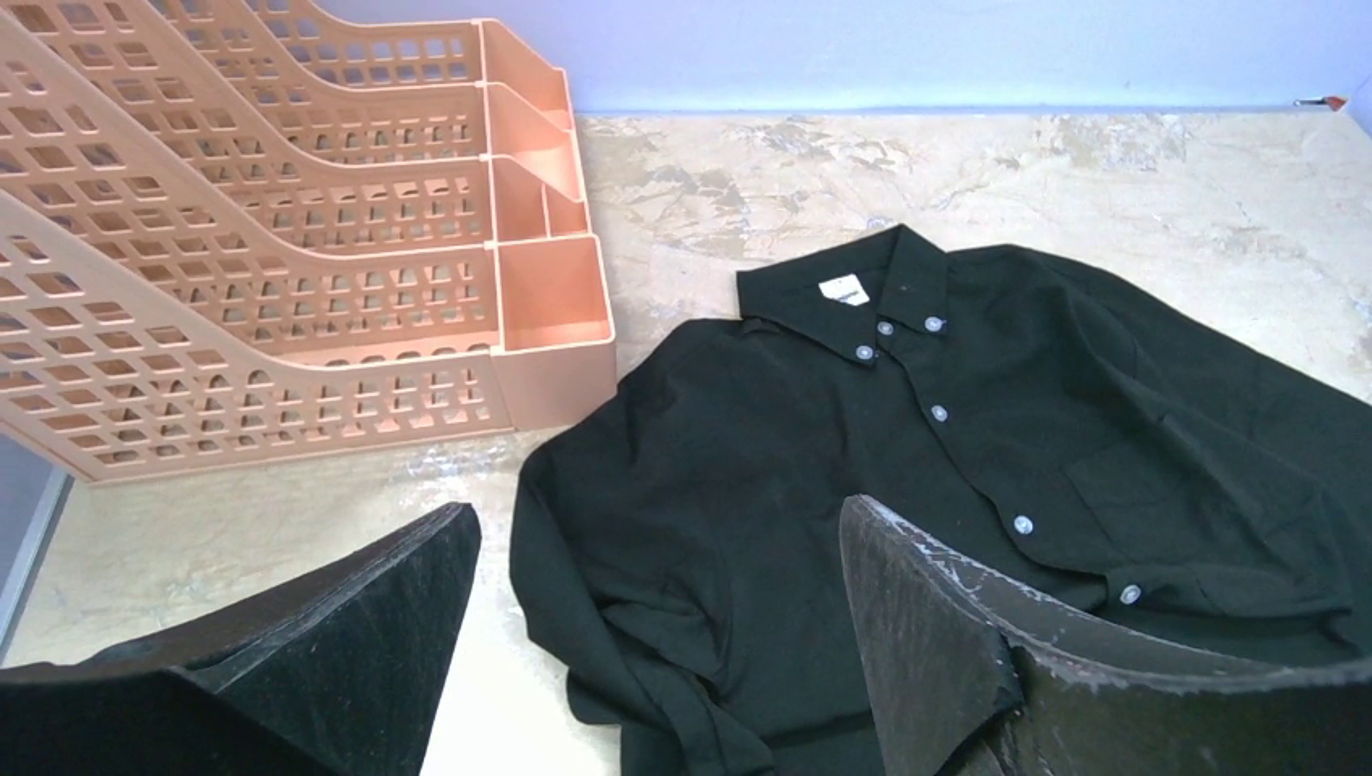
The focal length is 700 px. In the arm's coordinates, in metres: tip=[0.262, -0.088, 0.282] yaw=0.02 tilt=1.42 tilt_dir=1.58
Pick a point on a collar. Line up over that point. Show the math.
Collar: at (783, 299)
Spot straight below the gripper: (648, 700)
Gap right in the image ≈ 0.090 m
Gap up in the image ≈ 0.282 m
Image right, in the arm's axes = (cos(yaw), sin(yaw)) = (cos(0.02), sin(0.02)) = (1.000, 0.020)
Image up, in the arm's axes = (-sin(yaw), cos(yaw)) = (-0.020, 1.000)
Move = gap right × image right + gap up × image up = 0.090 × (1.000, 0.020) + 0.282 × (-0.020, 1.000) = (0.084, 0.284) m
Target = tip + move = (0.262, -0.088) + (0.084, 0.284) = (0.346, 0.196) m
Distance to move = √(0.084² + 0.284²) = 0.296 m
Lined up to begin with (within 0.02 m)? 0.296 ≥ 0.02, so no
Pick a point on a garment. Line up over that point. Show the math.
Garment: at (979, 387)
Spot straight below the gripper: (648, 700)
Gap right in the image ≈ 0.225 m
Gap up in the image ≈ 0.214 m
Image right, in the arm's axes = (cos(yaw), sin(yaw)) = (cos(0.02), sin(0.02)) = (1.000, 0.020)
Image up, in the arm's axes = (-sin(yaw), cos(yaw)) = (-0.020, 1.000)
Move = gap right × image right + gap up × image up = 0.225 × (1.000, 0.020) + 0.214 × (-0.020, 1.000) = (0.221, 0.218) m
Target = tip + move = (0.262, -0.088) + (0.221, 0.218) = (0.483, 0.130) m
Distance to move = √(0.221² + 0.218²) = 0.310 m
Lined up to begin with (within 0.02 m)? 0.310 ≥ 0.02, so no
